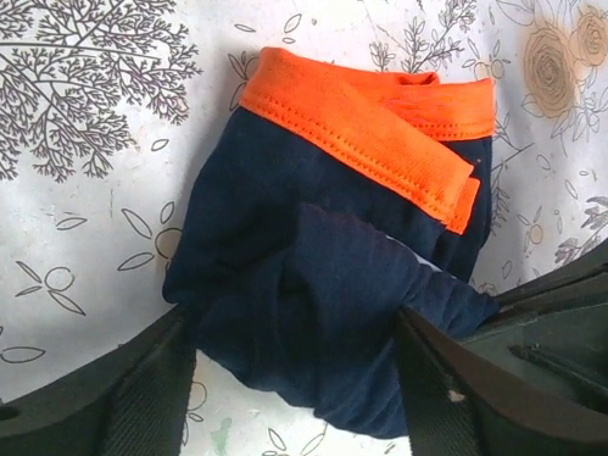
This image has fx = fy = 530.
Question: Is the gripper lined up with the orange waistband at [358, 127] to within 2 centimeters? Return a boolean.
Answer: False

